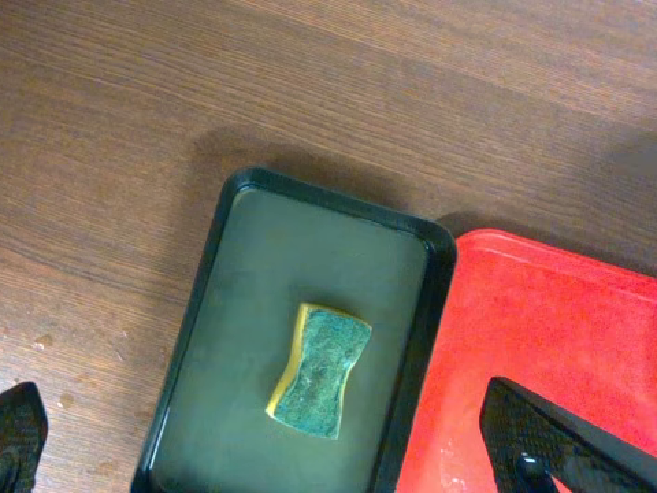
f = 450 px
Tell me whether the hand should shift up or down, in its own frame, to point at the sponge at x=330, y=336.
down
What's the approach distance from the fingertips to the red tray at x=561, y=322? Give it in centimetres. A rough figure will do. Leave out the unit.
24
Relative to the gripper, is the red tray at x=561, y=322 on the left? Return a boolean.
False
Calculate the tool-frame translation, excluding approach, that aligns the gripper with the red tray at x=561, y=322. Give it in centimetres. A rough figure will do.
26 to the right, then 15 down
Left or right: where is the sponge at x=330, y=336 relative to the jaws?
right
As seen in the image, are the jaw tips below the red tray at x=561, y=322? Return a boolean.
True
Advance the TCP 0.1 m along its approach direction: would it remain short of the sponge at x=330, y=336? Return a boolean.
True
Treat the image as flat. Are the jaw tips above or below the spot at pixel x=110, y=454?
Above
